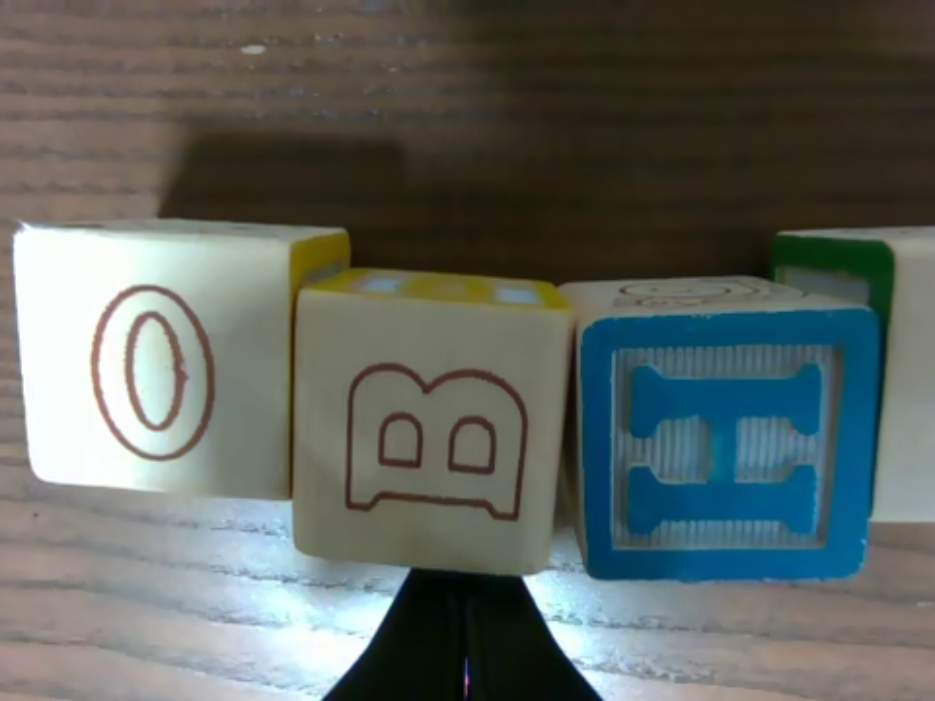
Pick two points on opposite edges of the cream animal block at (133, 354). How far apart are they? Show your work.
Real size: about 3.0 cm
Edges: (20, 348), (288, 363)
Size in pixels = sqrt((288 - 20)^2 + (363 - 348)^2) = 268 px
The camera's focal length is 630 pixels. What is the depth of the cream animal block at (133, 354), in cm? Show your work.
Distance from the camera = focal length * real size / size in pixels = 630 * 3.0 / 268 = 7.1 cm
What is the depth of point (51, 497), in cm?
10.6
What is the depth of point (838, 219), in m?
0.09
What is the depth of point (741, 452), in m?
0.07
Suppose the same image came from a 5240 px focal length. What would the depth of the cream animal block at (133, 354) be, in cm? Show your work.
Distance from the camera = focal length * real size / size in pixels = 5240 * 3.0 / 268 = 58.7 cm
